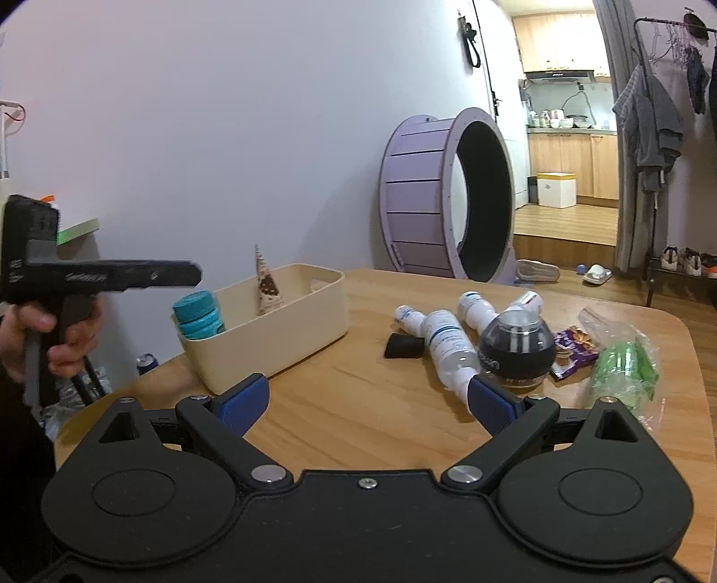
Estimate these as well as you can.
<question>the depth at the spot at pixel (616, 119)?
(a) 4.009 m
(b) 1.245 m
(c) 2.234 m
(d) 0.693 m</question>
<answer>b</answer>
<question>Which is more close to camera, the spot at pixel (196, 306) or the spot at pixel (82, 302)?
(a) the spot at pixel (196, 306)
(b) the spot at pixel (82, 302)</question>
<answer>b</answer>
<question>What depth does the camera see the spot at pixel (574, 193) at?
(a) 2.710 m
(b) 1.327 m</question>
<answer>a</answer>
<question>How far back from the spot at pixel (324, 382) is the spot at pixel (166, 93) along the optical axis?
(a) 0.746 m
(b) 0.358 m</question>
<answer>b</answer>
<question>Would you say the spot at pixel (167, 389) sits under 0.7 m away from the camera?
(a) Yes
(b) No</question>
<answer>a</answer>
<question>What's the spatial distance between the spot at pixel (167, 389) and the spot at pixel (82, 302)?
(a) 0.290 m
(b) 0.877 m
(c) 0.167 m
(d) 0.504 m</question>
<answer>c</answer>
